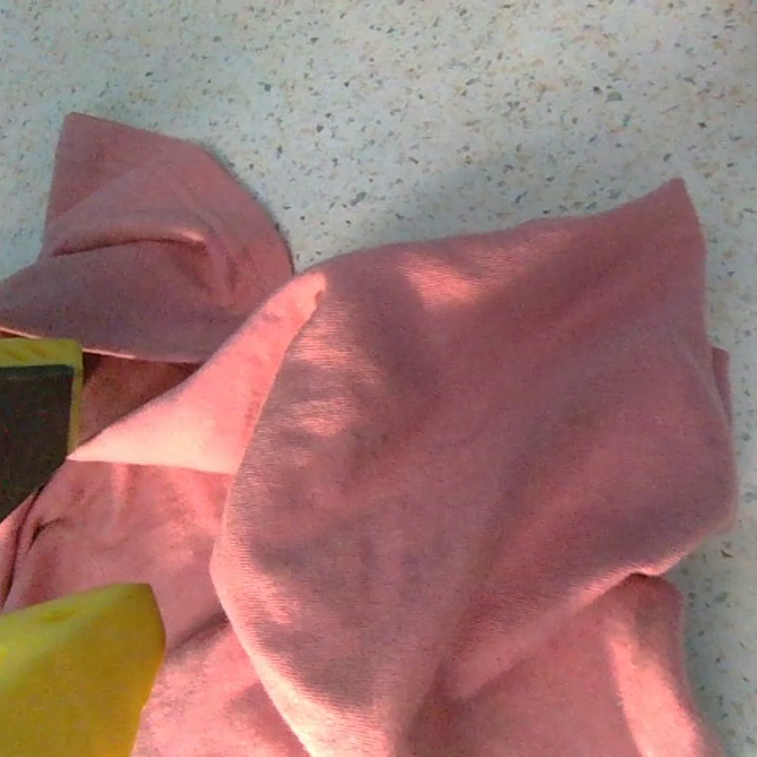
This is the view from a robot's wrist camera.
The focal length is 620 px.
To grasp the pink cloth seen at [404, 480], the jaws have to slide left.
In the pointing direction, the distance still to close between the jaws and the pink cloth is 6.1 centimetres.
